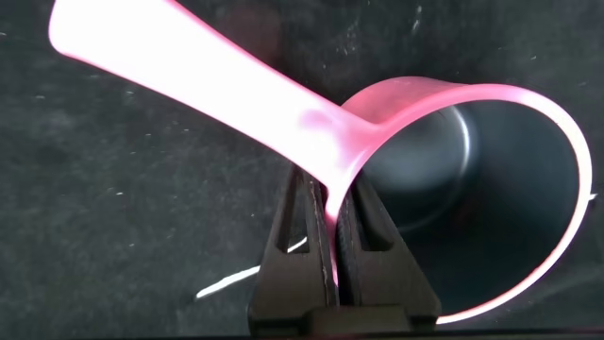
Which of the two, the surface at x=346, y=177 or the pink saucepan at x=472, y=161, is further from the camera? The pink saucepan at x=472, y=161 is further.
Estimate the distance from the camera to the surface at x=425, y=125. 143 millimetres, roughly.
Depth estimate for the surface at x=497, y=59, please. 139 millimetres, roughly.
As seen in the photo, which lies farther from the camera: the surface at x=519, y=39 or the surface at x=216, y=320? Probably the surface at x=216, y=320.
